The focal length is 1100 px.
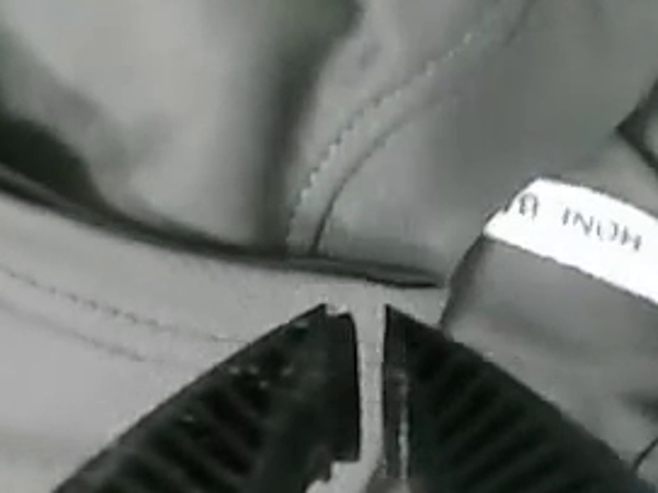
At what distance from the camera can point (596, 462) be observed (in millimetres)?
104

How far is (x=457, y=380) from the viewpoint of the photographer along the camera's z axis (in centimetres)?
12.1

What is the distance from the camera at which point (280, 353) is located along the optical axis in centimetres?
12.5

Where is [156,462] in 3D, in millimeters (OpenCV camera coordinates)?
(-16, 20, 106)

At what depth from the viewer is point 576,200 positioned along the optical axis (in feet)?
0.52

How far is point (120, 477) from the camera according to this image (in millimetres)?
104

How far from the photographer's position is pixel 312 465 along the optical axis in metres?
0.12

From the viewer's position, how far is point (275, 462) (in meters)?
0.11

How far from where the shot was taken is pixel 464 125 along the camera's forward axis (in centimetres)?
15.2

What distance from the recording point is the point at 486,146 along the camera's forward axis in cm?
15.2
